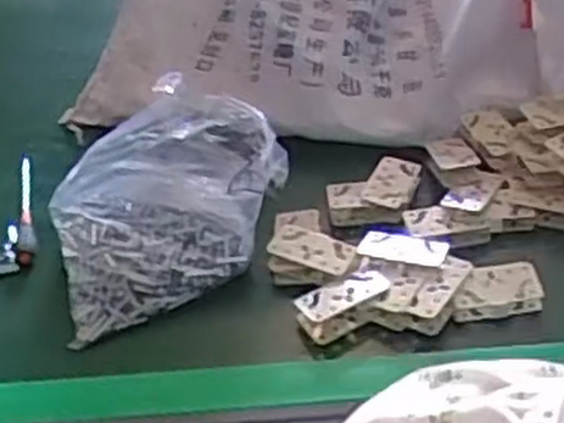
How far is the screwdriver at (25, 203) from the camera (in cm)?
92.6
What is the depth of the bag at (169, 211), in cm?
86.2
